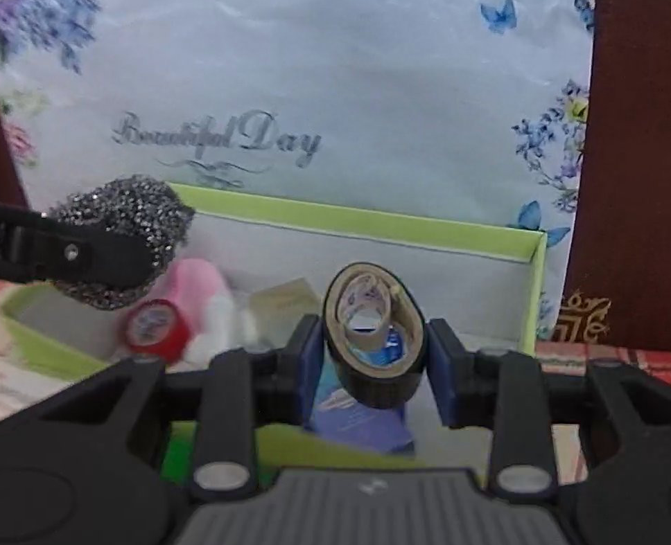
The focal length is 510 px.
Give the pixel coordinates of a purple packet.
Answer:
(362, 420)

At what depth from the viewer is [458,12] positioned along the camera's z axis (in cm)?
23.3

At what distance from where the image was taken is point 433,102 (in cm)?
26.6

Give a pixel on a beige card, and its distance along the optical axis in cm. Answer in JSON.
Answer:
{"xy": [279, 302], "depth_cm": 32.2}

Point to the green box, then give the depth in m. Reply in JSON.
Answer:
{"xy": [537, 289], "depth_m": 0.235}

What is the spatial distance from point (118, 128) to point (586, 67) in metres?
0.319

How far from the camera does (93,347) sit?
0.318 metres

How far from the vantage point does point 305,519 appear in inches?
2.12

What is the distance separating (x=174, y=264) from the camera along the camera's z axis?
1.290ft

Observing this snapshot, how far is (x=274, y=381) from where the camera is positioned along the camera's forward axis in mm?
99

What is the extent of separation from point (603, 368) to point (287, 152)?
0.259 m

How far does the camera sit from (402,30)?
0.817ft

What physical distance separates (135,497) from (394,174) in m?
0.266

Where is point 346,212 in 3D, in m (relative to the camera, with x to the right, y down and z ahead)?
(0.006, -0.036, 0.309)

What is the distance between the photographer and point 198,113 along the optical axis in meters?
0.321

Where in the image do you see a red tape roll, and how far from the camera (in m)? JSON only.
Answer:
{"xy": [154, 328], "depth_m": 0.333}

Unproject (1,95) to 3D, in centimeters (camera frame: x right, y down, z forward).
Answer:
(-31.1, -14.9, 38.0)

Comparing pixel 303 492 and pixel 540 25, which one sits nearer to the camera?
pixel 303 492

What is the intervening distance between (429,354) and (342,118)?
19.9cm

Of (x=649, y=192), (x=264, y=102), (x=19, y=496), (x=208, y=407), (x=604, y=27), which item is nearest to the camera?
(x=19, y=496)

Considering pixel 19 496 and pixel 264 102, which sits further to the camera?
pixel 264 102
